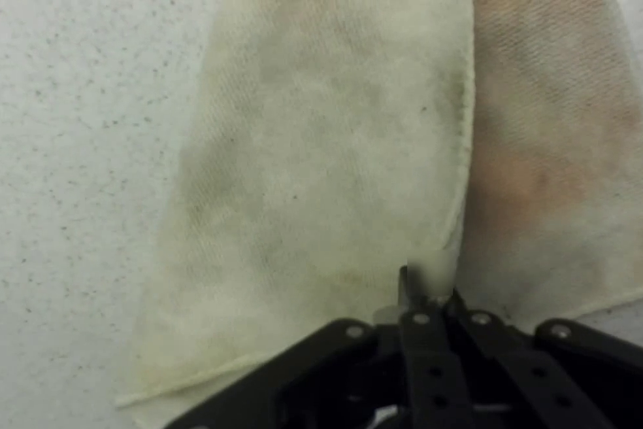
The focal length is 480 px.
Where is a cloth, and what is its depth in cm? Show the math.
Pixel: (317, 198)
Edges: (161, 226), (641, 92)
Size in pixels = √((641 - 161)² + (226 - 92)²) = 498 px
True size ≈ 21.6 cm
Depth = focal length · true size / size in pixels = 480 · 21.6 / 498 = 20.8 cm
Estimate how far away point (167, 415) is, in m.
0.26
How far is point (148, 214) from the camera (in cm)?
22.9
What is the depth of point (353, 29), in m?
0.19
